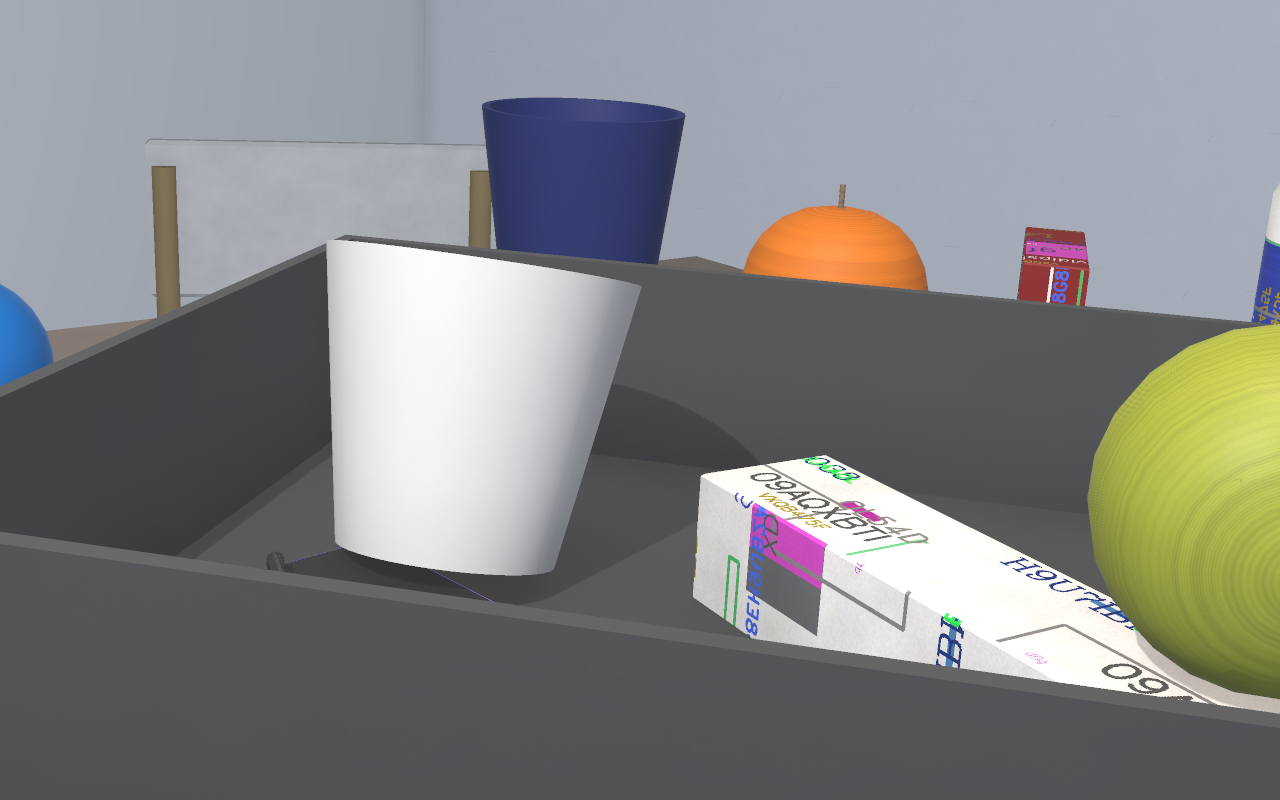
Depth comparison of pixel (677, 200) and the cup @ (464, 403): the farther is pixel (677, 200).
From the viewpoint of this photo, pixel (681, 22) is 424.2 centimetres away.
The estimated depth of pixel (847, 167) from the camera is 408.8 centimetres.
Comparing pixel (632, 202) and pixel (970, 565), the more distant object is pixel (632, 202).
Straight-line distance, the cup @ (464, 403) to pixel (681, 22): 395.8 centimetres.
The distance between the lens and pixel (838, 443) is 55.8 centimetres.
